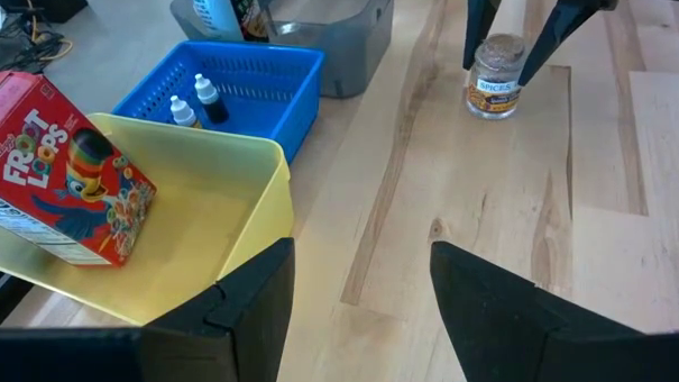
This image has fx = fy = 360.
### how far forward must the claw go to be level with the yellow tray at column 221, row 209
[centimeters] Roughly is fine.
17 cm along the approach axis.

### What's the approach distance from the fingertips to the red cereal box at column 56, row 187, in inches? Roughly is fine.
Approximately 4 in.

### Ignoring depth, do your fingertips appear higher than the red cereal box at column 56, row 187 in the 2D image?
No.

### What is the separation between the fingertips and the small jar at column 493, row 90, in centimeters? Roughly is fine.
The small jar at column 493, row 90 is 23 cm away.

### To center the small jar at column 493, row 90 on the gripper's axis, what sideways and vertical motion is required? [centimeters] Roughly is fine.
Move 11 cm right and 3 cm up.

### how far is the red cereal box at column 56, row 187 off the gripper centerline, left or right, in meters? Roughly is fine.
About 0.18 m left, I think.

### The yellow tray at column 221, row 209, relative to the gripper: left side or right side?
Confirmed: left.

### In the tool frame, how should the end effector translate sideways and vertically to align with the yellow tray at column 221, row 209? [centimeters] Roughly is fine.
Shift 10 cm left and 6 cm down.

